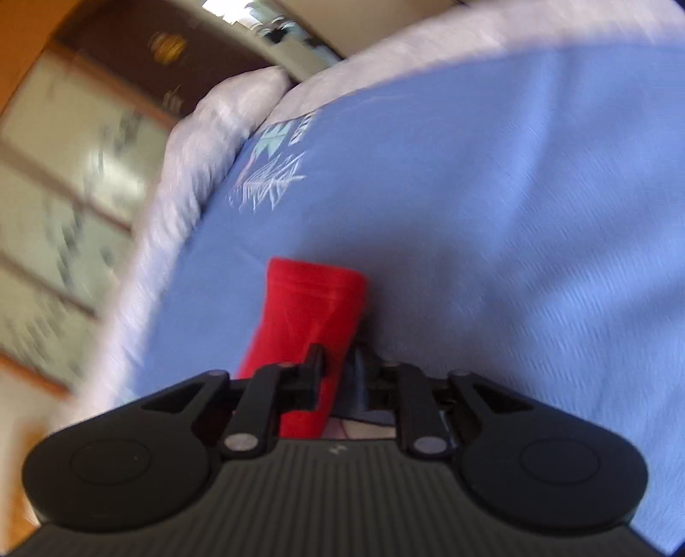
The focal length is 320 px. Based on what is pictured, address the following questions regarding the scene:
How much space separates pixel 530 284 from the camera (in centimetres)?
12.0

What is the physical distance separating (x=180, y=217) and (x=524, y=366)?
715 millimetres

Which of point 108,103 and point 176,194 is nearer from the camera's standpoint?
point 176,194

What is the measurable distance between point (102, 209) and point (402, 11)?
6.342 feet

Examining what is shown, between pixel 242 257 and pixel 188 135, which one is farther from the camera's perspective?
pixel 188 135

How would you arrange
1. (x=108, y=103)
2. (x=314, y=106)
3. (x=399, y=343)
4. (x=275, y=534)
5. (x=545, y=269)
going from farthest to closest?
(x=108, y=103) > (x=314, y=106) > (x=399, y=343) > (x=545, y=269) > (x=275, y=534)

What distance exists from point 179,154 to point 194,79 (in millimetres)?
1516

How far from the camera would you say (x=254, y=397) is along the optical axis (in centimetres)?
7.5

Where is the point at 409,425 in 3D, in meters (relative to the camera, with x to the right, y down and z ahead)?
(0.015, 0.033, 0.062)

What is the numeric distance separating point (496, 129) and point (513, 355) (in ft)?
0.45

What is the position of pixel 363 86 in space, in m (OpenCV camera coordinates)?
(0.030, -0.237, 0.362)

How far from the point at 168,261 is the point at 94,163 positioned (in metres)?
1.47

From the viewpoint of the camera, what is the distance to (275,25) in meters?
1.90

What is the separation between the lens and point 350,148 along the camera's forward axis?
1.009ft

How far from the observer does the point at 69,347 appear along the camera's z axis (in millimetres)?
1578

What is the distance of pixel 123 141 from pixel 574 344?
212.3 cm

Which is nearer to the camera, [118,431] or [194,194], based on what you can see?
[118,431]

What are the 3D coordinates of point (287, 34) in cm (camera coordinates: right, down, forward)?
(-41.0, -185.7, 199.7)

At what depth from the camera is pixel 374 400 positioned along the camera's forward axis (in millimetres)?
91

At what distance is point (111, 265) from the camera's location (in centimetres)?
167.5

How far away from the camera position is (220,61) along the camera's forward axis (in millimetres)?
1723

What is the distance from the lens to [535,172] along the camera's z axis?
0.460 feet

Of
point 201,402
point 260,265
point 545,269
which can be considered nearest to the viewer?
point 201,402
